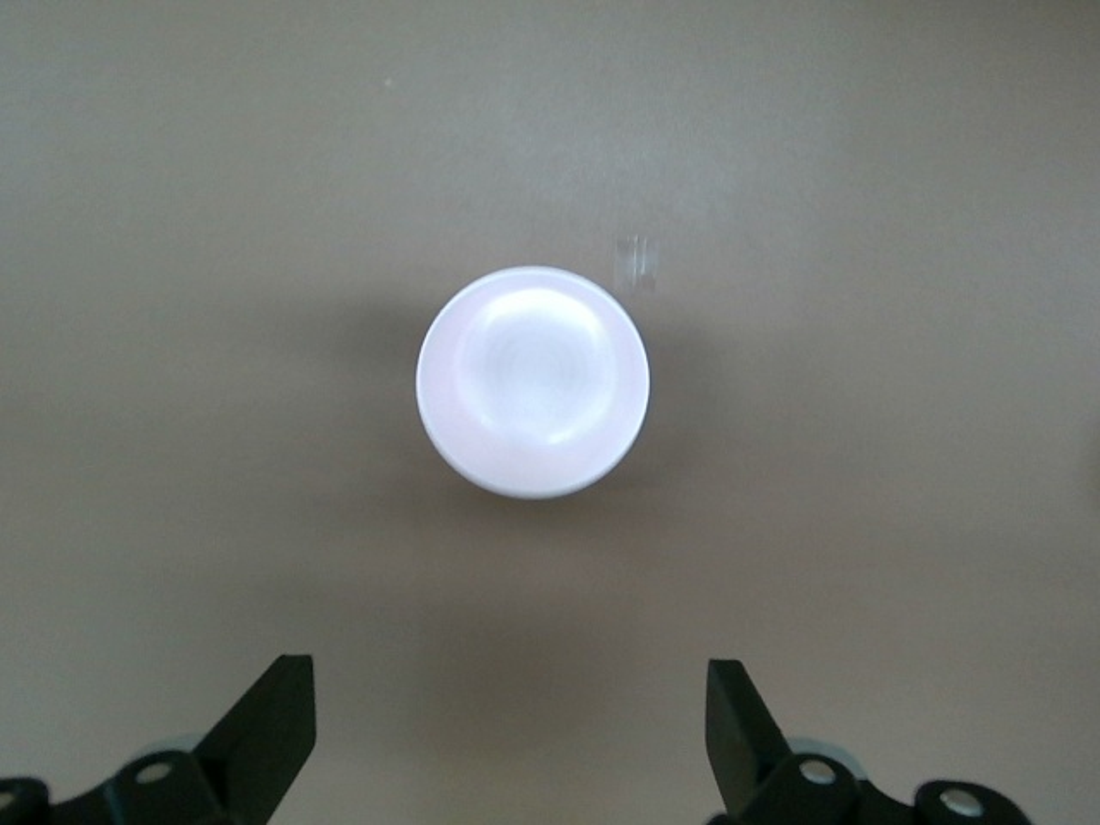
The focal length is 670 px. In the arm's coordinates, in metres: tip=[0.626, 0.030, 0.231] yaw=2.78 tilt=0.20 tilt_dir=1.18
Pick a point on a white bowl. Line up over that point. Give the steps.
White bowl: at (533, 370)
Spot straight below the gripper: (539, 413)
Offset right in the image ≈ -0.003 m
Offset up in the image ≈ 0.026 m
Image right, in the arm's axes = (cos(yaw), sin(yaw)) = (cos(2.78), sin(2.78)) = (-0.935, 0.354)
Image up, in the arm's axes = (-sin(yaw), cos(yaw)) = (-0.354, -0.935)
Move = offset right * image right + offset up * image up = -0.003 * (-0.935, 0.354) + 0.026 * (-0.354, -0.935) = (-0.006, -0.025) m
Goal = tip + move = (0.626, 0.030) + (-0.006, -0.025) = (0.620, 0.005) m
Distance to move = sqrt((-0.006)^2 + (-0.025)^2) = 0.026 m
Lined up already (within 0.02 m)? 0.026 >= 0.02, so no
